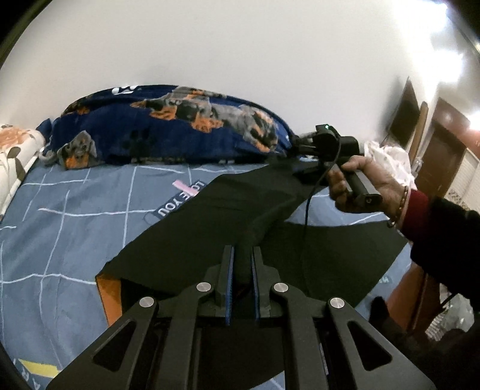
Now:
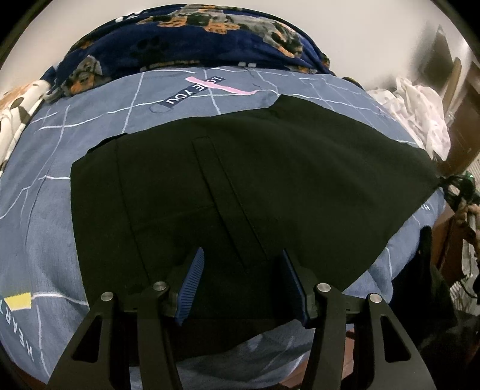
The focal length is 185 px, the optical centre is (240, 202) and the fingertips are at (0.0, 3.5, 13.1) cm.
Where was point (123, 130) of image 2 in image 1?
[124, 242]
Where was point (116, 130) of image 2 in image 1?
[116, 240]
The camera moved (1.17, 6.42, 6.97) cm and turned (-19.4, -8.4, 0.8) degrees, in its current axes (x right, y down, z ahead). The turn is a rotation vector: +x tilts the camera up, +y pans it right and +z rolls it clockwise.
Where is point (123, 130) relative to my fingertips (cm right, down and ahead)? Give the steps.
Same point in image 1: (124, 242)
Lens distortion: too large to triangulate
Depth ≈ 17.9 cm
Right of the camera ≈ -14.3 cm
Down from the camera ≈ -8.8 cm
Offset = (right, down, depth) − fingertips = (-14.3, -8.8, 17.9) − (0.0, 3.5, 13.1) = (-14.3, -12.3, 4.8) cm
Would closing now pinch that exact spot? no
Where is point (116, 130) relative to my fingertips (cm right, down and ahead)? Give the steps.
Same point in image 1: (116, 240)
Lens distortion: too large to triangulate
Depth ≈ 17.7 cm
Right of the camera ≈ -15.4 cm
Down from the camera ≈ -9.0 cm
Offset = (right, down, depth) − fingertips = (-15.4, -9.0, 17.7) − (0.0, 3.5, 13.1) = (-15.4, -12.5, 4.6) cm
Would closing now pinch that exact spot? no
